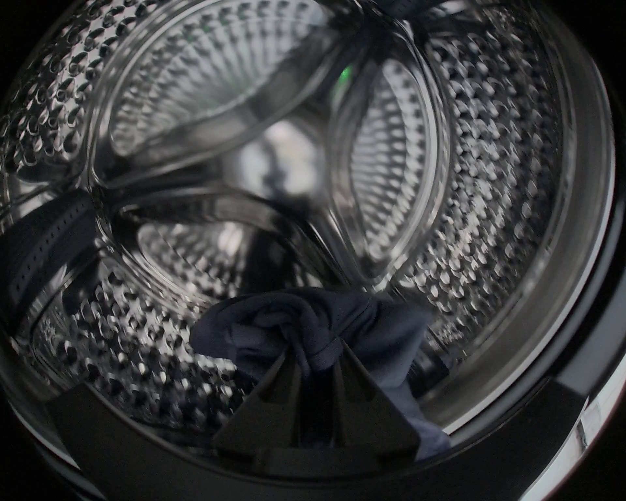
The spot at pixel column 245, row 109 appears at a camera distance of 0.119 meters.
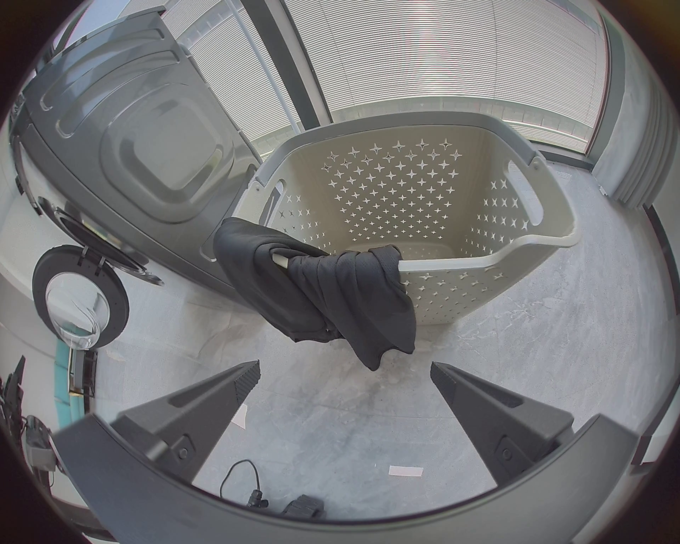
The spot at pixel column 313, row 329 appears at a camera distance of 0.272 meters.
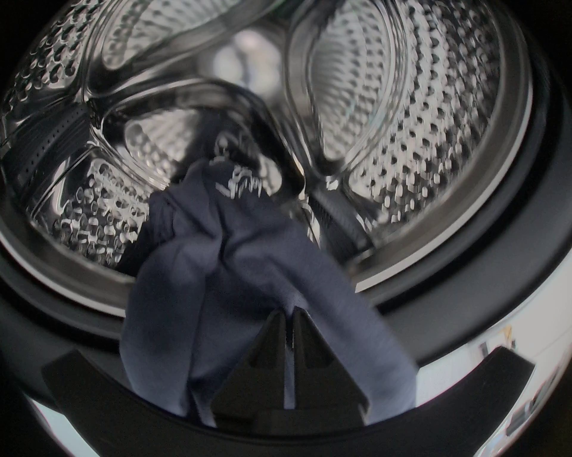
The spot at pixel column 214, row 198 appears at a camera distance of 0.144 meters.
